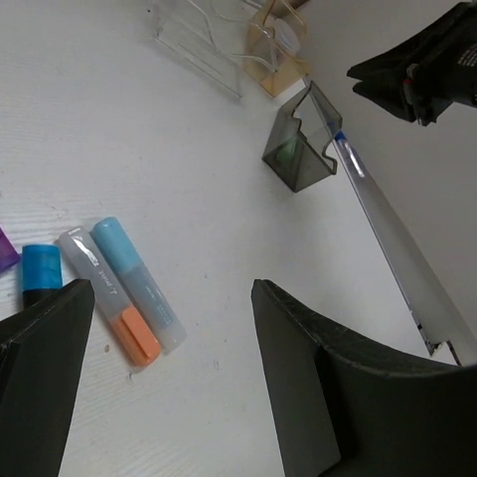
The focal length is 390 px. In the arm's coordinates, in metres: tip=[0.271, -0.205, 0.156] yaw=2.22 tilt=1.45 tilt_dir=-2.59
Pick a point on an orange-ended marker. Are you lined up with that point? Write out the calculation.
Orange-ended marker: at (131, 330)
Spot straight below the gripper: (36, 361)
Error right in the picture ≈ 0.061 m
Error up in the picture ≈ 0.029 m
Picture right, in the arm's axes = (cos(yaw), sin(yaw)) = (cos(2.22), sin(2.22)) = (-0.605, 0.797)
Picture up, in the arm's axes = (-sin(yaw), cos(yaw)) = (-0.797, -0.605)
Move = error right · picture right + error up · picture up = 0.061 · (-0.605, 0.797) + 0.029 · (-0.797, -0.605) = (-0.060, 0.031) m
Goal = tip + move = (0.271, -0.205) + (-0.060, 0.031) = (0.211, -0.174) m
Distance to move = √((-0.060)² + 0.031²) = 0.068 m
Lined up (within 0.02 m)? 0.068 ≥ 0.02, so no
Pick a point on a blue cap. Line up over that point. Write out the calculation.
Blue cap: at (109, 236)
Spot straight below the gripper: (36, 361)
Error right in the picture ≈ 0.033 m
Error up in the picture ≈ 0.099 m
Picture right, in the arm's axes = (cos(yaw), sin(yaw)) = (cos(2.22), sin(2.22)) = (-0.605, 0.797)
Picture up, in the arm's axes = (-sin(yaw), cos(yaw)) = (-0.797, -0.605)
Move = error right · picture right + error up · picture up = 0.033 · (-0.605, 0.797) + 0.099 · (-0.797, -0.605) = (-0.099, -0.034) m
Goal = tip + move = (0.271, -0.205) + (-0.099, -0.034) = (0.172, -0.239) m
Distance to move = √((-0.099)² + (-0.034)²) = 0.105 m
Lined up before the move (within 0.02 m)? 0.105 ≥ 0.02, so no
